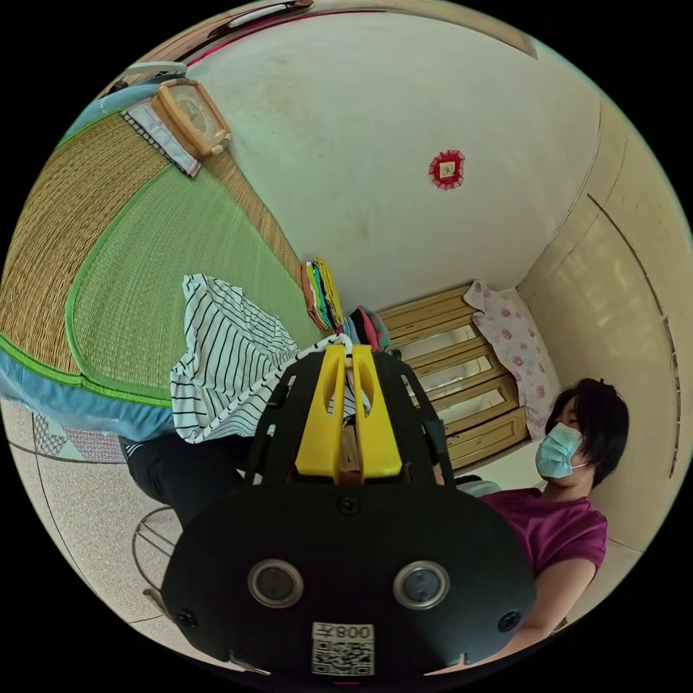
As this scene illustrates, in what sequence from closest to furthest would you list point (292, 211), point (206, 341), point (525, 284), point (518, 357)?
point (206, 341) < point (292, 211) < point (518, 357) < point (525, 284)

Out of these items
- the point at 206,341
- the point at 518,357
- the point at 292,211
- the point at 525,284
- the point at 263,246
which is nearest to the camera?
the point at 206,341

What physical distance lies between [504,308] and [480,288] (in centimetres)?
38.8

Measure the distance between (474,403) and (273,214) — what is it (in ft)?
7.77

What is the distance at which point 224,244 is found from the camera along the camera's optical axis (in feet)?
1.79

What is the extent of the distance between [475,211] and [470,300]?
108.2 cm

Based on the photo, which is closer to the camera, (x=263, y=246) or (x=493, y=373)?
(x=263, y=246)

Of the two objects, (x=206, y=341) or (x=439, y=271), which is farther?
(x=439, y=271)

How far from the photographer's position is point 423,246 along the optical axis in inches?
59.86

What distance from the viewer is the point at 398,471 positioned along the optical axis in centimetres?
6.1

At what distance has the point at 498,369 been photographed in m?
1.84

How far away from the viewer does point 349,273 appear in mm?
1677

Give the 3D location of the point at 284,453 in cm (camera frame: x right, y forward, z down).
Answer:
(-2.3, 6.4, 3.6)

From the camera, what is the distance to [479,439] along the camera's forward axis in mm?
1686

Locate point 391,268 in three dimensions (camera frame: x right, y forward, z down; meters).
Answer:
(0.384, 1.720, -0.761)

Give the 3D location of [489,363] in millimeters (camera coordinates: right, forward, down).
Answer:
(1541, 1905, 120)

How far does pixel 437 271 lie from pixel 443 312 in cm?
49.6

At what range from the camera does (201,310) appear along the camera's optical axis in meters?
0.39

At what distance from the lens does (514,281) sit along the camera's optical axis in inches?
93.05

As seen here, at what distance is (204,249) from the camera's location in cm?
44.9

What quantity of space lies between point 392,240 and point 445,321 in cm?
115.7

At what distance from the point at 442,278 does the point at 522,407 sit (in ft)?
5.43

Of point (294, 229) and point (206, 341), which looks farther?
point (294, 229)
